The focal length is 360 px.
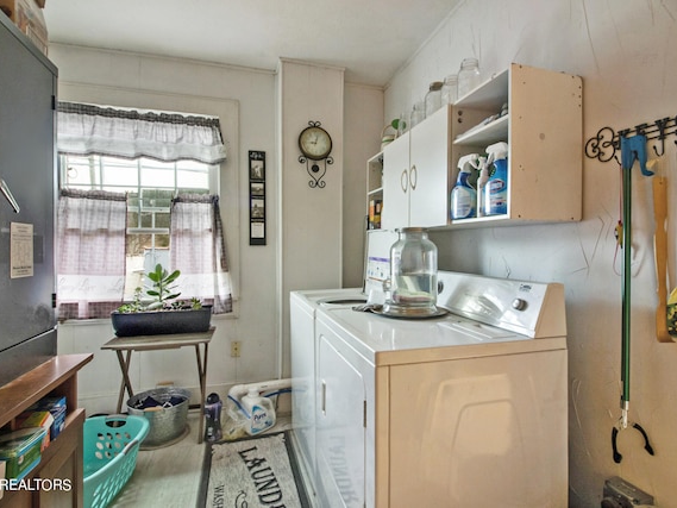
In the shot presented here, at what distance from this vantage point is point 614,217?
114 centimetres

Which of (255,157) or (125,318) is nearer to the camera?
(125,318)

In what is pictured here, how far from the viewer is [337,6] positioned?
2030 millimetres

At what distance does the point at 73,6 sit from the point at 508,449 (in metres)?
2.99

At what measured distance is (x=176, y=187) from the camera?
8.90ft

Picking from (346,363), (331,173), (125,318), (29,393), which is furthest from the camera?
(331,173)

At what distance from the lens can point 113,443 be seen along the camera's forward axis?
6.70ft

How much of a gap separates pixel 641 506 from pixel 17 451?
162 centimetres

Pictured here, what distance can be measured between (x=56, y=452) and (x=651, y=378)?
5.61 feet

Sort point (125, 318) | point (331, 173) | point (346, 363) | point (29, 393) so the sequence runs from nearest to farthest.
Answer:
point (29, 393), point (346, 363), point (125, 318), point (331, 173)

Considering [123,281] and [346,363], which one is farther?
[123,281]

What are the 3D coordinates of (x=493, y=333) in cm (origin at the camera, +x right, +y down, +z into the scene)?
(50, 26, 117)

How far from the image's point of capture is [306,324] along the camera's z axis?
187cm

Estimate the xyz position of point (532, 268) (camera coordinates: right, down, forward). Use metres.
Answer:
(0.79, 0.06, 1.47)

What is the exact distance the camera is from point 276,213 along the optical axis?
2808 mm

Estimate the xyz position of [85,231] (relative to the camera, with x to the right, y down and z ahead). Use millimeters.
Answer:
(-1704, -153, 2474)

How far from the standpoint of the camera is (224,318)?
276 cm

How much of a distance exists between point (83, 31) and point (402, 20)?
1.98 meters

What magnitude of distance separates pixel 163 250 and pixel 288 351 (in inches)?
46.4

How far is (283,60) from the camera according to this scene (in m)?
2.62

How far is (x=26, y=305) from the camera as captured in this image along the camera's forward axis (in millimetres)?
1056

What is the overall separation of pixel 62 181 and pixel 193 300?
46.7 inches

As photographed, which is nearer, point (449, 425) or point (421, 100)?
point (449, 425)
